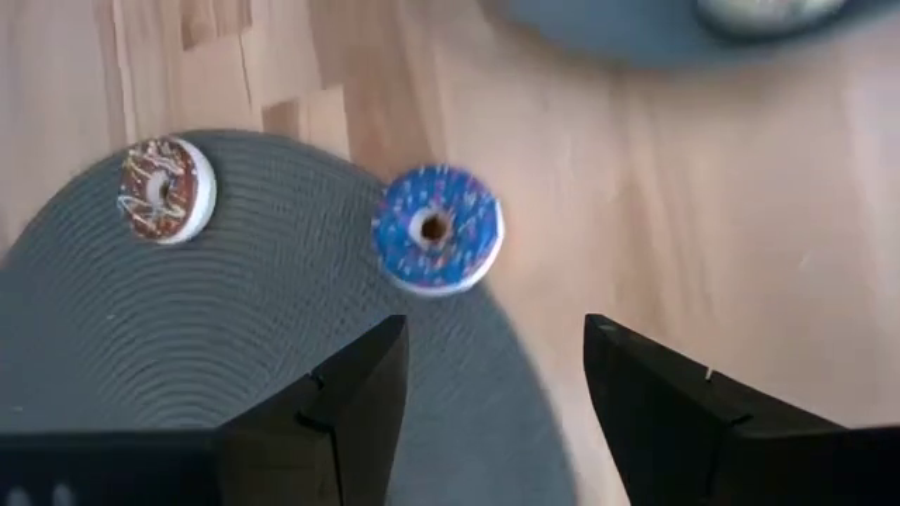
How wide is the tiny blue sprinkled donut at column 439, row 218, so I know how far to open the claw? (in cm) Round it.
5 centimeters
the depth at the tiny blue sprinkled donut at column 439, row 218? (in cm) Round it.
17 centimeters
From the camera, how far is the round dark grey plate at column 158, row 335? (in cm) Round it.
23 centimeters
